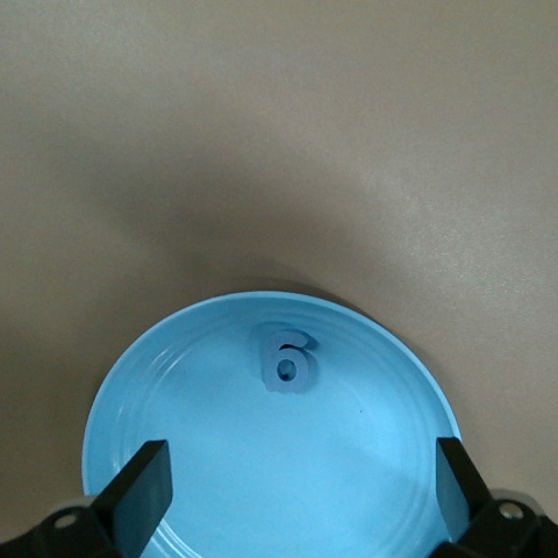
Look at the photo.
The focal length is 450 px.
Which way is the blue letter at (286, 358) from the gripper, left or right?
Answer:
Left
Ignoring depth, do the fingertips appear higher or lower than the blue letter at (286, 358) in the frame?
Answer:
Lower
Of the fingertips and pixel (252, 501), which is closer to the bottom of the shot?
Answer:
Pixel (252, 501)
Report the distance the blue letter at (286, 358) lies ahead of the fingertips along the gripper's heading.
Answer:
Roughly 7.1 cm
